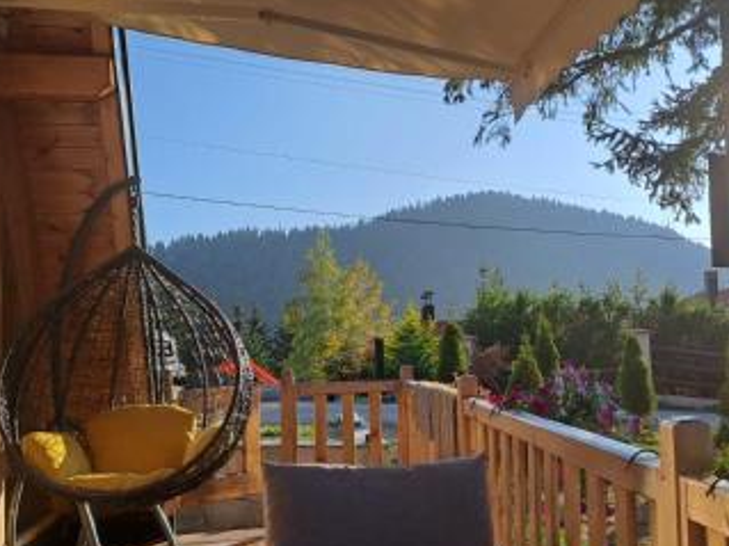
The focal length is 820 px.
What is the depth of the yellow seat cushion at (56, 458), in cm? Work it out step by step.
Endpoints: (22, 454), (87, 454)
Physical span ~ 27.2 cm
Apparent span = 87 - 22 = 65 px
Depth = focal length * physical span / apparent span = 820 * 27.2 / 65 = 343.1 cm
